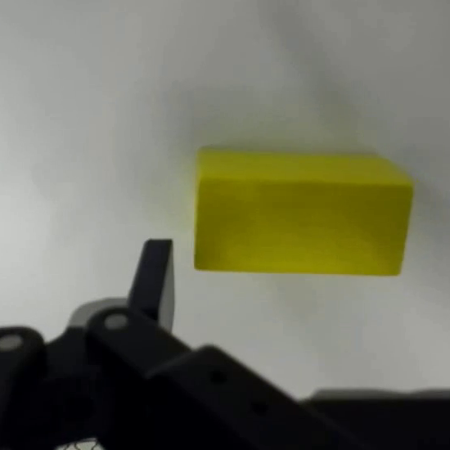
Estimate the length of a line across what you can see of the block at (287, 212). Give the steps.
Real size ≈ 5.9 cm
Edge pixels: (195, 209), (409, 217)
Size in pixels = √((409 - 195)² + (217 - 209)²) = 214 px
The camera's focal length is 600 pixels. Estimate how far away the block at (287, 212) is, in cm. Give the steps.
Distance = focal length × real size / size in pixels = 600 × 5.9 / 214 = 16.5 cm
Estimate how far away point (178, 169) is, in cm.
18.8
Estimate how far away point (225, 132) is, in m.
0.186
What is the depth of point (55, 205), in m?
0.190
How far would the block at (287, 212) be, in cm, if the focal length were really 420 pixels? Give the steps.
Distance = focal length × real size / size in pixels = 420 × 5.9 / 214 = 11.6 cm
